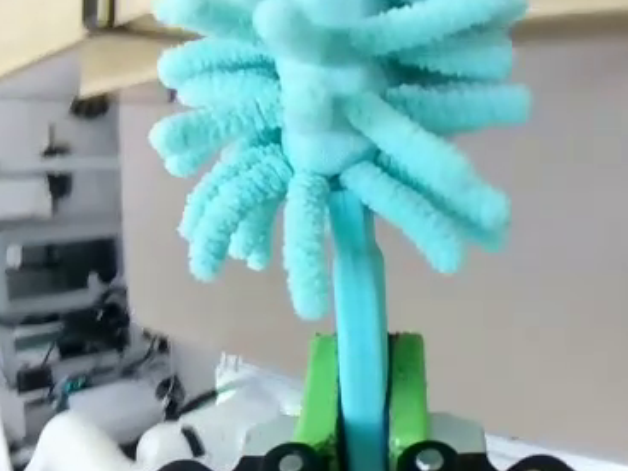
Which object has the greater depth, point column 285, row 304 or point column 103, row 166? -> The farther one is point column 103, row 166.
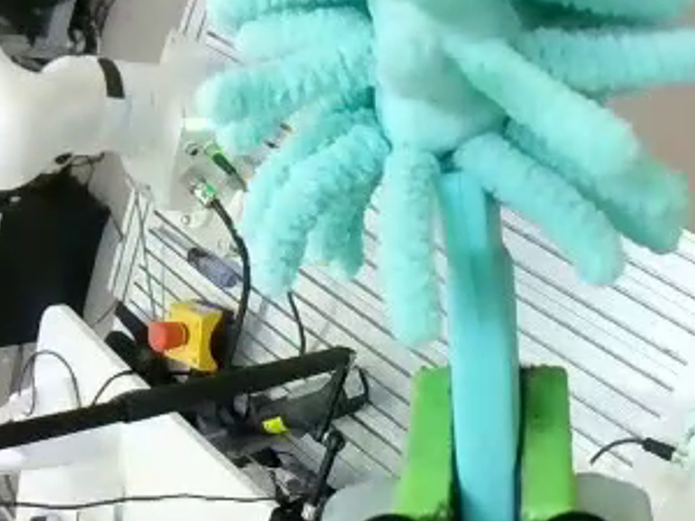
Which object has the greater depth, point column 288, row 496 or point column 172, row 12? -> The farther one is point column 172, row 12.
